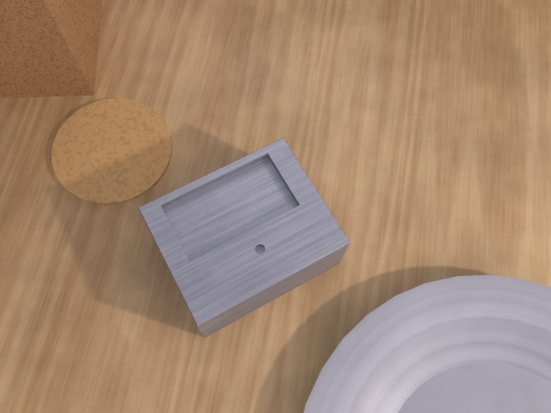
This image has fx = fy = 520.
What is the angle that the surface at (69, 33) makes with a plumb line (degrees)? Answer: 0
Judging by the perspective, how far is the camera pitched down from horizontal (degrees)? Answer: 68
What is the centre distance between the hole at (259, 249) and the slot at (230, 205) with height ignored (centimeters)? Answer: 3.6
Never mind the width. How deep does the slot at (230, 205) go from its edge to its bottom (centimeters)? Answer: 0.6
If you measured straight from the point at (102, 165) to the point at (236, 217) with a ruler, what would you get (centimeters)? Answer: 12.9
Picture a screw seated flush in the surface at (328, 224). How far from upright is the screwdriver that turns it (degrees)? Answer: 0
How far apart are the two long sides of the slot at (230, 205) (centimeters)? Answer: 4.4
